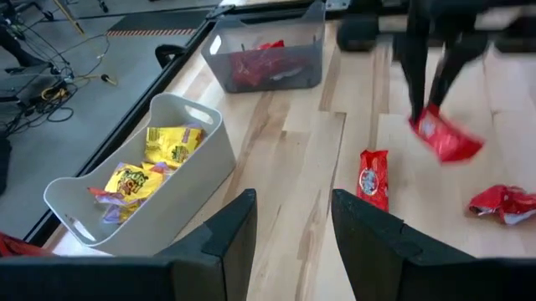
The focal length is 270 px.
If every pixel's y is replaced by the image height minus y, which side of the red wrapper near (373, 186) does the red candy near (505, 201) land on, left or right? right
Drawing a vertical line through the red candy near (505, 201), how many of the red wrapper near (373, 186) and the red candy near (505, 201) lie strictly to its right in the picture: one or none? none
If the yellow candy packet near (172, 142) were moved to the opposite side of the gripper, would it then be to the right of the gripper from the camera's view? yes
